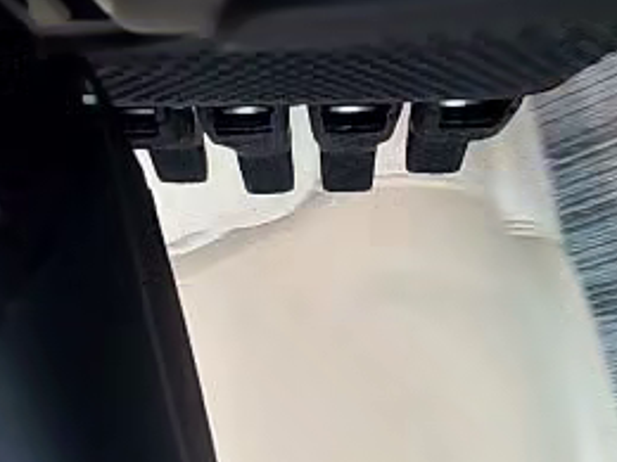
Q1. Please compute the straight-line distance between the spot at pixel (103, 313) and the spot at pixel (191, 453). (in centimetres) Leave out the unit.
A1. 2.4

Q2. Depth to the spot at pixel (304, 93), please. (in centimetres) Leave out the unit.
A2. 7.8

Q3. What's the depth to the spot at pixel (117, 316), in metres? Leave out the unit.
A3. 0.062

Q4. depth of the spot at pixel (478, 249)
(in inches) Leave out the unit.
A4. 12.5

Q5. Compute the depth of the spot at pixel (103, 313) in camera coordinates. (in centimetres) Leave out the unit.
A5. 6.0

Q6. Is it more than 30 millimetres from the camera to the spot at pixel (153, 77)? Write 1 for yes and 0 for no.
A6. 1

